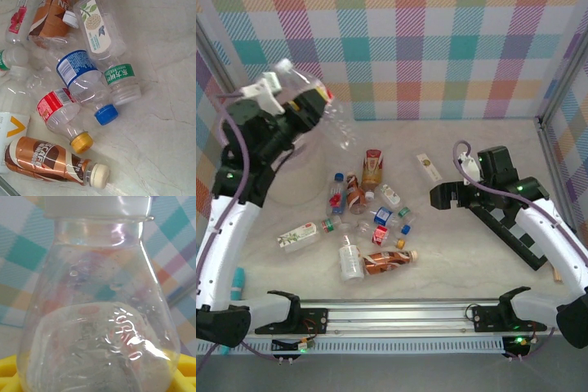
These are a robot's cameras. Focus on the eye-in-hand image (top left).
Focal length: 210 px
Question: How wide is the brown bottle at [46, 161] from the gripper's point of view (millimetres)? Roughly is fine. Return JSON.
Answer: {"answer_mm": 49}

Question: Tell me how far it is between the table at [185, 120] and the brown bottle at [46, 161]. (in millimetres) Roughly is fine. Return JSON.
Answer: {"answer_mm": 200}

